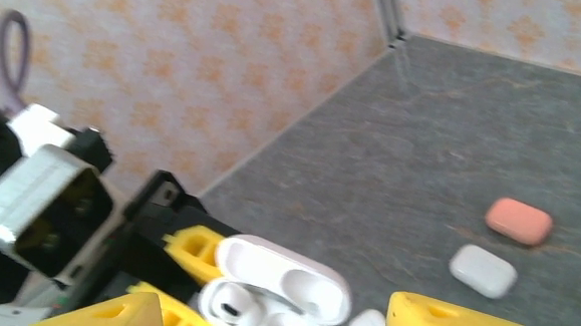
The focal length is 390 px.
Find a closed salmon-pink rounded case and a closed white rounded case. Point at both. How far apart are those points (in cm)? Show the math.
Closed salmon-pink rounded case: at (519, 221), depth ≈ 43.6 cm
Closed white rounded case: at (483, 269), depth ≈ 41.6 cm
Gap across the image ≈ 7.1 cm
Depth gap = 43.6 - 41.6 = 2.0 cm
Straight-line distance = √(gap across the image² + depth gap²) = √(7.1² + 2.0²) = 7.4 cm
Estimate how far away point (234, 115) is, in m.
0.789
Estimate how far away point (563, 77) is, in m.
0.576
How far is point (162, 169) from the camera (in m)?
0.760
